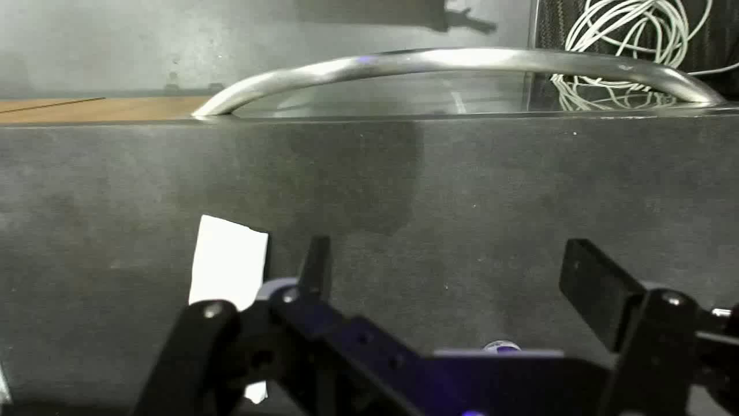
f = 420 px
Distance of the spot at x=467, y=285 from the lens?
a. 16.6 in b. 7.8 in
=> a
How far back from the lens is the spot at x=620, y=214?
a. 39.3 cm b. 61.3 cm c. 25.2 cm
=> a
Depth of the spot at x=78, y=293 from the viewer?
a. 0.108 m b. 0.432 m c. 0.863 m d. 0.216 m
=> b
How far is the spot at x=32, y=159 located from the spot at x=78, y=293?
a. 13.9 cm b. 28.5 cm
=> a
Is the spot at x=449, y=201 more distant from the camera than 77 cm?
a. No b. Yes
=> a
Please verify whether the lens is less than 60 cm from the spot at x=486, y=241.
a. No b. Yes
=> b
